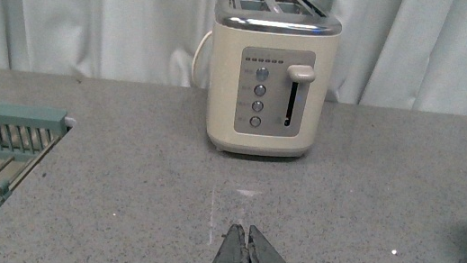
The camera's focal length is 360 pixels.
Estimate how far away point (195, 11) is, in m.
0.650
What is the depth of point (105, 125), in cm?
56.6
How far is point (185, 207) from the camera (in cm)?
40.4
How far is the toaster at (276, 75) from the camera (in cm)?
43.3
